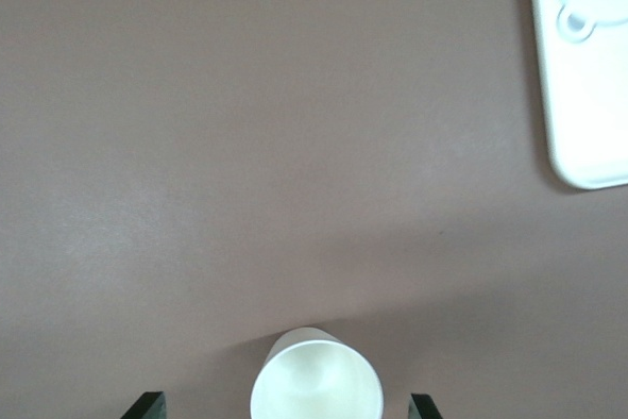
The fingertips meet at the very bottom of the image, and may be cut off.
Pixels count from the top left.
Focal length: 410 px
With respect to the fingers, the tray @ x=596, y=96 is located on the right.
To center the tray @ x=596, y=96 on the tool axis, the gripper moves 0.24m to the right and 0.18m up.
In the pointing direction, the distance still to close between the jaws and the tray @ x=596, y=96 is 0.18m.
